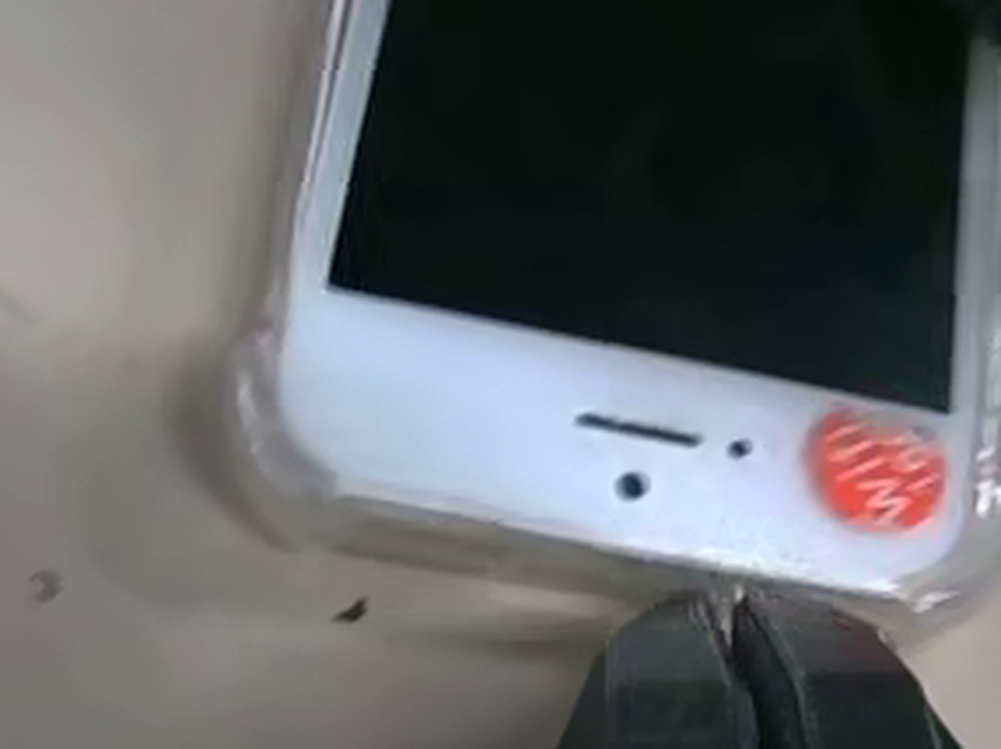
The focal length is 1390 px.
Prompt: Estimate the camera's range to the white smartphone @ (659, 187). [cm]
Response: Maybe 11.0 cm.

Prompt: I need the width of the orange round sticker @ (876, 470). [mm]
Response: My estimate is 11 mm.

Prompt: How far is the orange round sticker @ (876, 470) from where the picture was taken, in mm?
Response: Somewhere near 109 mm.

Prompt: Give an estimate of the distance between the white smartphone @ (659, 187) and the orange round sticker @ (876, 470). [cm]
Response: Approximately 2.8 cm.

